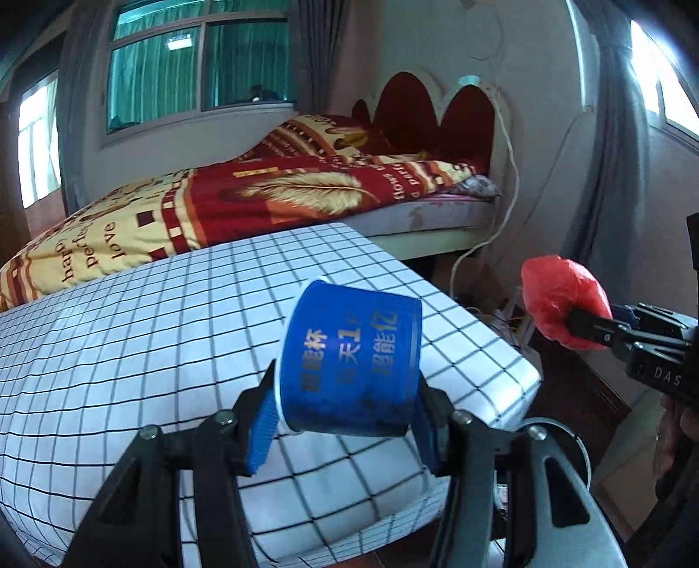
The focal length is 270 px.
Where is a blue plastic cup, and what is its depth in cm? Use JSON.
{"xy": [348, 363], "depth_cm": 9.4}
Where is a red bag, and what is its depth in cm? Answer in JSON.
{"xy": [557, 285], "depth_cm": 13.7}
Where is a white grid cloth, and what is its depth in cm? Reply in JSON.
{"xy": [164, 342], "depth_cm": 28.2}
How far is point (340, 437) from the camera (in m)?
0.193
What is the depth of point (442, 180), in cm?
76.5
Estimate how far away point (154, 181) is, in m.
1.081
